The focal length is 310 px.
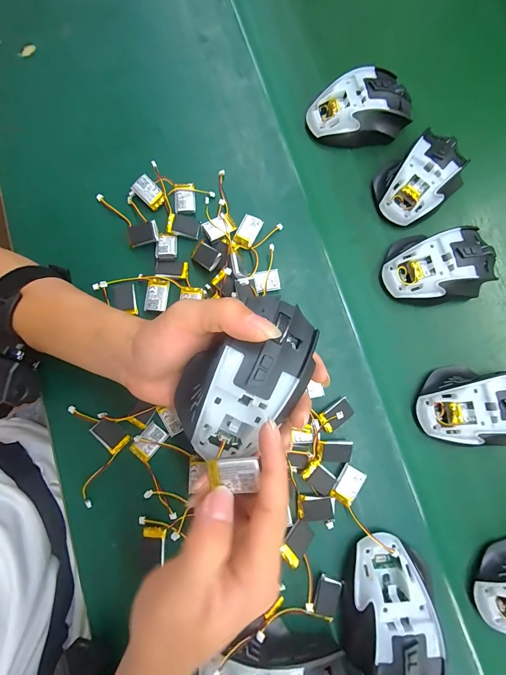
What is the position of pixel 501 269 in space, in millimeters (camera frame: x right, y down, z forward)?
(270, -74, 340)

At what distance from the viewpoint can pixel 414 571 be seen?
0.254 metres

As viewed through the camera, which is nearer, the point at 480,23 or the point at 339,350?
the point at 339,350

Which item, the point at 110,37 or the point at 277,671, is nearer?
the point at 277,671

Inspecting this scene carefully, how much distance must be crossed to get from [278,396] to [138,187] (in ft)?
0.849

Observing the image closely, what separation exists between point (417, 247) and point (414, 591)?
29.5 centimetres

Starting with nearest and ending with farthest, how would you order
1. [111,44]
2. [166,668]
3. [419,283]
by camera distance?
[166,668] < [419,283] < [111,44]

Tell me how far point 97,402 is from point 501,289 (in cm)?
42.7

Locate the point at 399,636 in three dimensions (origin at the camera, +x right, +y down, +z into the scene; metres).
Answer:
(0.109, 0.222, 0.232)

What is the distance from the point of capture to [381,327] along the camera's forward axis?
0.323 m

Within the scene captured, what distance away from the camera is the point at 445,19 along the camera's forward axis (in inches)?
25.27

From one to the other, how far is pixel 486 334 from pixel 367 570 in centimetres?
25.3

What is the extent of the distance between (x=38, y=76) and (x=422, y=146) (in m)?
0.437

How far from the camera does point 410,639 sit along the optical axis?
0.760 feet

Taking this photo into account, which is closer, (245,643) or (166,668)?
(166,668)

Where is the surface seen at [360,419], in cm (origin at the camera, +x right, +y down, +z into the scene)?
(10.1, 7.7, 29.3)

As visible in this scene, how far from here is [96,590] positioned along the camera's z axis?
0.259 meters

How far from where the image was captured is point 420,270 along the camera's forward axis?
30.7 centimetres

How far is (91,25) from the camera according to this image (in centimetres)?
38.2

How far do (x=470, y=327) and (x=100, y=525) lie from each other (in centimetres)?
40.4

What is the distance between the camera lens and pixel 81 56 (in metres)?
0.373

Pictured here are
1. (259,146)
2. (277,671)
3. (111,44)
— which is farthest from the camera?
(111,44)

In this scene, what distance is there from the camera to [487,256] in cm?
31.4
